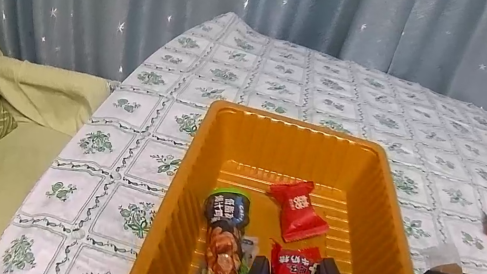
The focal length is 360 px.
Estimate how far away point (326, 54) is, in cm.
84.1
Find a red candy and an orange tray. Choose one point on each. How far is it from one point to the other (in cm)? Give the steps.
Red candy: at (298, 220), depth ≈ 36.1 cm
Orange tray: at (240, 147), depth ≈ 42.2 cm
Offset in the image plane ≈ 10.6 cm
Depth offset = 42.2 - 36.1 = 6.1 cm
Total distance = sqrt(offset in the image plane^2 + depth offset^2) = sqrt(10.6^2 + 6.1^2) = 12.2 cm
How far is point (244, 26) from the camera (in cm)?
79.7
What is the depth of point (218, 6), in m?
0.814
